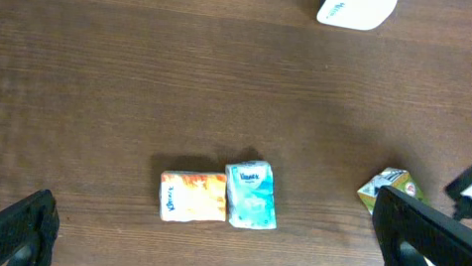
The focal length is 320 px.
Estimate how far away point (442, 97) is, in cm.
45.4
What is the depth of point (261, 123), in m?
0.420
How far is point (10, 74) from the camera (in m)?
0.402
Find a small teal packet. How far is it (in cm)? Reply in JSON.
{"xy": [249, 175], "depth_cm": 37.1}
